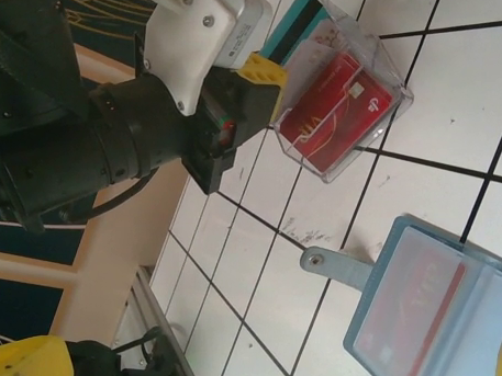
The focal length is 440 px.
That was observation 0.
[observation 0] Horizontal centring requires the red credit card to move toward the left.
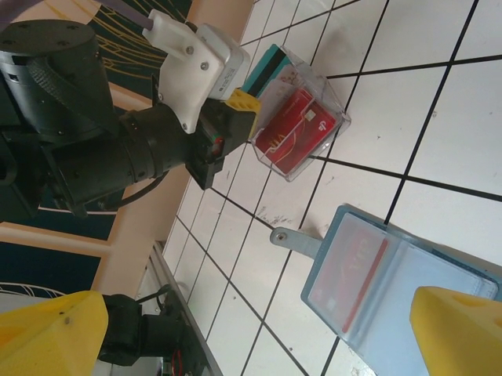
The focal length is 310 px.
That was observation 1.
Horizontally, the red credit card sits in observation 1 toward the right.
